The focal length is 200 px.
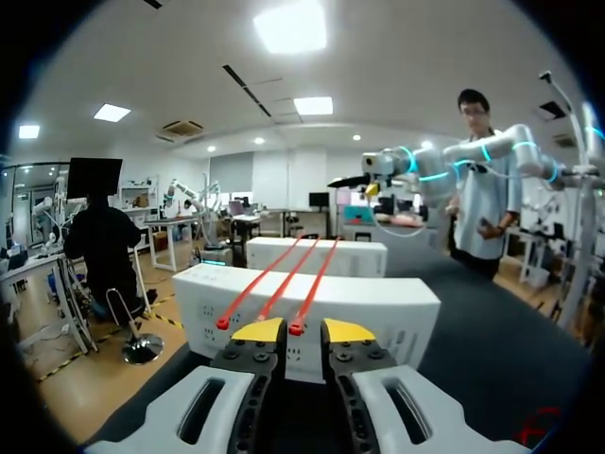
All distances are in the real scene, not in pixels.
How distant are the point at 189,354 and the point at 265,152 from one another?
546.9 cm

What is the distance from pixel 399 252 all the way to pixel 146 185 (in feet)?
15.958

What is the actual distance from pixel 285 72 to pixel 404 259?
8.277 ft

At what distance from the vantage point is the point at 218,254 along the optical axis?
8.127 ft

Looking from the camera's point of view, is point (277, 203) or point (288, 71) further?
point (277, 203)

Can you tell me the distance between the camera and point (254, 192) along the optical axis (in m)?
5.194

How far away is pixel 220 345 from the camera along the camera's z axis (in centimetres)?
18.6

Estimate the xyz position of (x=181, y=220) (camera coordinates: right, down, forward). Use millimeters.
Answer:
(-1880, -194, 2597)

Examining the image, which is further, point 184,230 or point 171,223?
point 184,230

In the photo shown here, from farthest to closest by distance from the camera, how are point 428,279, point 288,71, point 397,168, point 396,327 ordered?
1. point 288,71
2. point 397,168
3. point 428,279
4. point 396,327

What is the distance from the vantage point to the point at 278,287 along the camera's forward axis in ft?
0.613

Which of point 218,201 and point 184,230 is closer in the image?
point 218,201

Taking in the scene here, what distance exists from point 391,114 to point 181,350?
4014 mm

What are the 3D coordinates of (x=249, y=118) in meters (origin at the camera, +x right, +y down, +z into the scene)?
(-1.113, -2.217, 3.292)

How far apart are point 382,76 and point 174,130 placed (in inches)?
154.47

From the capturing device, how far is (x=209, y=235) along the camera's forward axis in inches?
104.88

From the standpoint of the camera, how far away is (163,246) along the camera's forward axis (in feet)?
12.128

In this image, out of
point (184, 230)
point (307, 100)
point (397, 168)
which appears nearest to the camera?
point (397, 168)

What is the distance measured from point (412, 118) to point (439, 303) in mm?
4045

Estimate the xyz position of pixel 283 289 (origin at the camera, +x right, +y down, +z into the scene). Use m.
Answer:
(-0.022, 0.052, 0.181)

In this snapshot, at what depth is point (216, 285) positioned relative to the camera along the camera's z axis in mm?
179

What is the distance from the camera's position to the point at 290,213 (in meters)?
4.819

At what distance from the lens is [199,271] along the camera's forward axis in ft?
0.692
